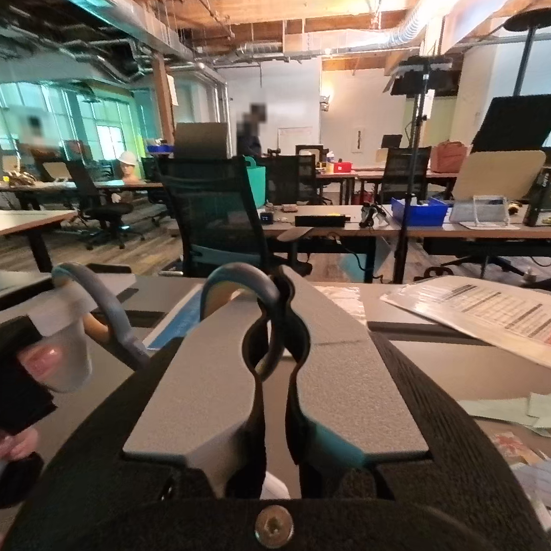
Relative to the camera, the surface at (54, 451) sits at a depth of 10.0 in.
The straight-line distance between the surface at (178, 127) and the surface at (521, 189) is 70.7 in.
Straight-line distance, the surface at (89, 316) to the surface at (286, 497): 7.0 in.
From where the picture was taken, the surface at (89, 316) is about 7.4 in away.
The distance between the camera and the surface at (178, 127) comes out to 74.5 in.
